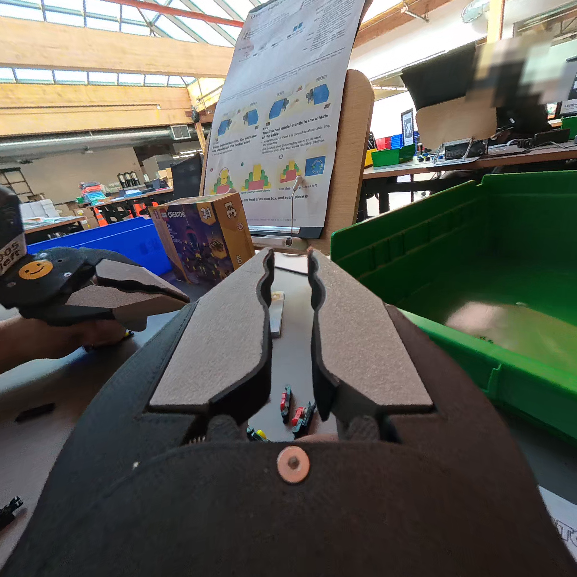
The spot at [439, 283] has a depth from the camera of 327 mm.
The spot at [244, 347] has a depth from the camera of 80 mm.
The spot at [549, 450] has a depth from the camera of 154 mm.
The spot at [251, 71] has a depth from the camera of 462 mm.
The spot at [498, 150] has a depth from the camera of 1448 mm.
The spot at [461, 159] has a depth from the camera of 1370 mm.
